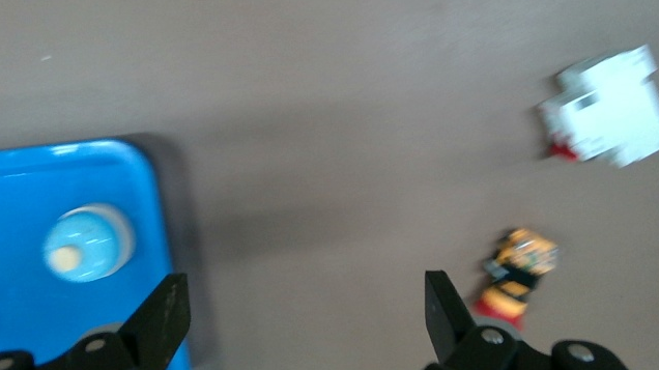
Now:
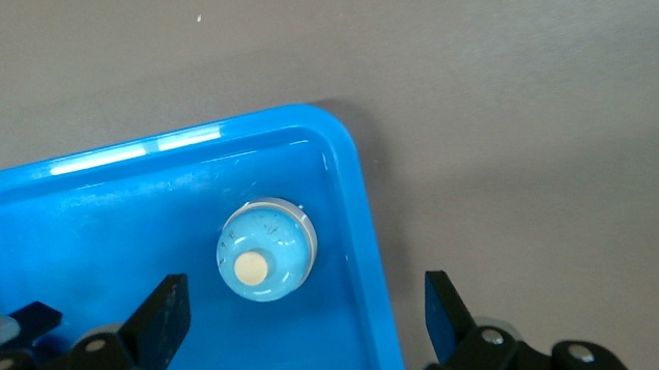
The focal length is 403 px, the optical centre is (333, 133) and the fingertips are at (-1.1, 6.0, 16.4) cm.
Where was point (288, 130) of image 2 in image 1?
[103, 157]
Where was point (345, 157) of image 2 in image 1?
[146, 182]
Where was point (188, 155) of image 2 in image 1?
[16, 170]
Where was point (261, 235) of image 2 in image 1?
[77, 235]
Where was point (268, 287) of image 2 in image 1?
[80, 272]
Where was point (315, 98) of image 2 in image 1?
[130, 131]
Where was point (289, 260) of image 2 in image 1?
[100, 254]
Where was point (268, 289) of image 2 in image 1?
[81, 274]
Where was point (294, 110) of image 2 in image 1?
[106, 143]
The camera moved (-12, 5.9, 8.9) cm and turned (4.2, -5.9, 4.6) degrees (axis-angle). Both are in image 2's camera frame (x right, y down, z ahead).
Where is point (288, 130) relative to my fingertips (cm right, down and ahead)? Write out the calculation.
Match in image 1: (103, 157)
Lens distortion: small
Without the rotation = (103, 157) rotated by (-4.2, 5.9, -4.6) degrees = (157, 201)
Disparity in x = 157 - 288 = -131 px
Pixels from centre = 157 - 333 = -176 px
Depth = (focal length * move right - pixels from centre * move ahead) / disparity = (403 * (-12) - (-176) * 8.9) / (-131) = (-4836 - (-1566.4)) / (-131) = -3269.6 / (-131) = 25.0 cm
Right of the camera = (x - centre x) * depth / focal length = (288 - 333) * 25.0 / 403 = -2.8 cm
Down from the camera = (y - centre y) * depth / focal length = (130 - 133) * 25.0 / 403 = -0.2 cm
From the fingertips = (right, down, depth) - fingertips = (-2.8, -0.2, 25.0) - (-1.1, 6.0, 16.4) = (-1.7, -6.2, 8.6) cm
Would closing now pinch that exact spot? no
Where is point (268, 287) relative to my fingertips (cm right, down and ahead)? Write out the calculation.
Match in image 1: (80, 272)
Lens distortion: small
Without the rotation = (80, 272) rotated by (-4.2, 5.9, -4.6) degrees = (141, 315)
Disparity in x = 141 - 268 = -127 px
Pixels from centre = 141 - 333 = -192 px
Depth = (focal length * move right - pixels from centre * move ahead) / disparity = (403 * (-12) - (-192) * 8.9) / (-127) = (-4836 - (-1708.8)) / (-127) = -3127.2 / (-127) = 24.6 cm
Right of the camera = (x - centre x) * depth / focal length = (268 - 333) * 24.6 / 403 = -4.0 cm
Down from the camera = (y - centre y) * depth / focal length = (287 - 133) * 24.6 / 403 = 9.4 cm
From the fingertips = (right, down, depth) - fingertips = (-4.0, 9.4, 24.6) - (-1.1, 6.0, 16.4) = (-2.9, 3.4, 8.2) cm
Would closing now pinch that exact spot? no
